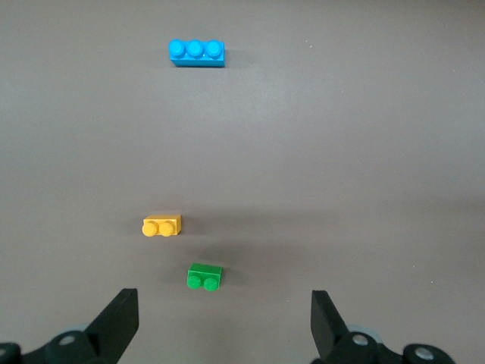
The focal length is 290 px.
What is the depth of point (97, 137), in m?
0.56
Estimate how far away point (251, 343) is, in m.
0.62
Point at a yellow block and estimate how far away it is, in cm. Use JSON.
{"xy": [165, 225], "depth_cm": 53.0}
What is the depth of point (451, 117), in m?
0.56
